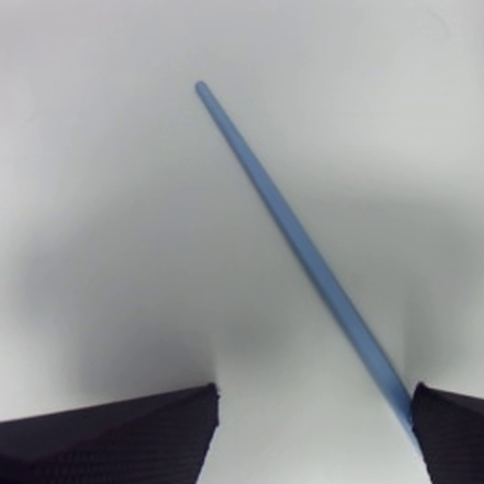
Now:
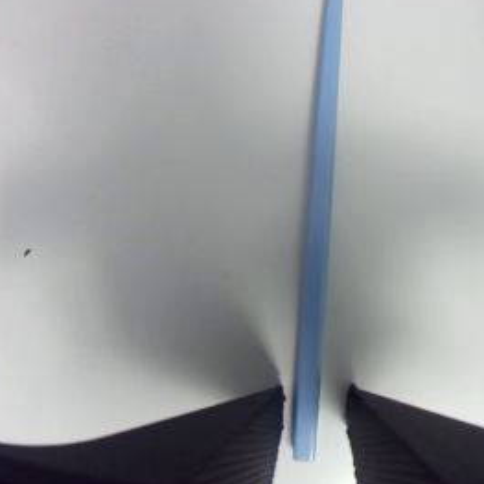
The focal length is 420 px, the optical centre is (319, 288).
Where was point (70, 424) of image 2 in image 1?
out of view
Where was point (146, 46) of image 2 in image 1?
[130, 212]
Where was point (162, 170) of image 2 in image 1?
[118, 337]
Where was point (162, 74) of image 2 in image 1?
[137, 247]
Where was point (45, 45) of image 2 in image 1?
[47, 163]
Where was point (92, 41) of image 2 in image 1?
[87, 183]
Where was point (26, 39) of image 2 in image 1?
[33, 147]
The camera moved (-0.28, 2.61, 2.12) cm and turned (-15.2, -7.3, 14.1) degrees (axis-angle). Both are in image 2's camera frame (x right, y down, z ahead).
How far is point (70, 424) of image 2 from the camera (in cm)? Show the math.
Match in image 1: out of view, so can't triangulate
Depth ≈ 10.5 cm
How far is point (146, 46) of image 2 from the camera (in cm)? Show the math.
Match in image 1: (130, 212)
Lens distortion: too large to triangulate
Depth ≈ 9.6 cm
